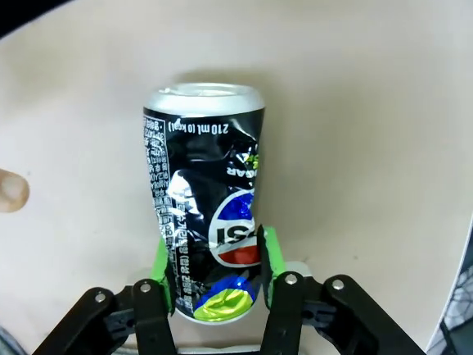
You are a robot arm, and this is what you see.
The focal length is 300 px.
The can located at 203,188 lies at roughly 109 millimetres from the camera.
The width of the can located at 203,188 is 40 millimetres.
